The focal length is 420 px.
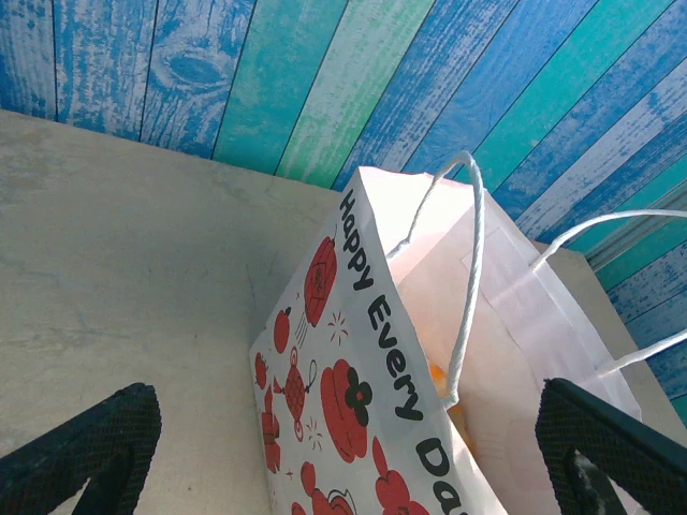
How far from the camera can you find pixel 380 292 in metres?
0.22

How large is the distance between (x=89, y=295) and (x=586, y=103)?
2.308 feet

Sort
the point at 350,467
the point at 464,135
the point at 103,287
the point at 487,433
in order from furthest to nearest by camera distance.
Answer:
1. the point at 464,135
2. the point at 103,287
3. the point at 487,433
4. the point at 350,467

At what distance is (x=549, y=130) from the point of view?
2.152 feet

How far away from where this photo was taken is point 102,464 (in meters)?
0.08

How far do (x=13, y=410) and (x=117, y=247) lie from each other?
0.18 meters

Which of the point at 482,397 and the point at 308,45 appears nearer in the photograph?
the point at 482,397

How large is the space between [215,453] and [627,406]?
318 mm

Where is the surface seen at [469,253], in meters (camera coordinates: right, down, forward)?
(0.098, -0.003, 0.331)

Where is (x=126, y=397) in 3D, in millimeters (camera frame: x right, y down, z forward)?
(-44, 28, 83)

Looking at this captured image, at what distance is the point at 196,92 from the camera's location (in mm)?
525

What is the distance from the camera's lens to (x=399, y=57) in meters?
0.53

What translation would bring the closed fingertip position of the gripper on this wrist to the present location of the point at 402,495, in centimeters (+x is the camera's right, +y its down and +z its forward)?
(2.6, 7.9, 10.1)

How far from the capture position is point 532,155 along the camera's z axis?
0.69 m

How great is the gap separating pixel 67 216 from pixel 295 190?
0.964 feet

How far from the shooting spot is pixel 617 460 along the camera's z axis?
68 millimetres

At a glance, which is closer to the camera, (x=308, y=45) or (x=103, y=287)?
(x=103, y=287)

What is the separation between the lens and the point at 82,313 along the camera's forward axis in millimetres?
387

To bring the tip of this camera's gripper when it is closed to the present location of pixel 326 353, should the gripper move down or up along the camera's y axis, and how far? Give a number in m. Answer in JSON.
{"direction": "down", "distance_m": 0.027}

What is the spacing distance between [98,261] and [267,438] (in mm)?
248

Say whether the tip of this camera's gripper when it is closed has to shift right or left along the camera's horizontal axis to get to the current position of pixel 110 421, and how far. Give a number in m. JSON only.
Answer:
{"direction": "left", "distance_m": 0.044}

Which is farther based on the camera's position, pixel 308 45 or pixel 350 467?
pixel 308 45

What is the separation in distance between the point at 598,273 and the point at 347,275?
2.966 feet

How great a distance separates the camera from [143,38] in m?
0.47

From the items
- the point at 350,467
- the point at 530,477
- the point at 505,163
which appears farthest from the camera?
the point at 505,163

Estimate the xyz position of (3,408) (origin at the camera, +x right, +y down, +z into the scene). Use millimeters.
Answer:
(-264, 116, 321)

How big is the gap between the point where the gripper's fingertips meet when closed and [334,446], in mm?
178
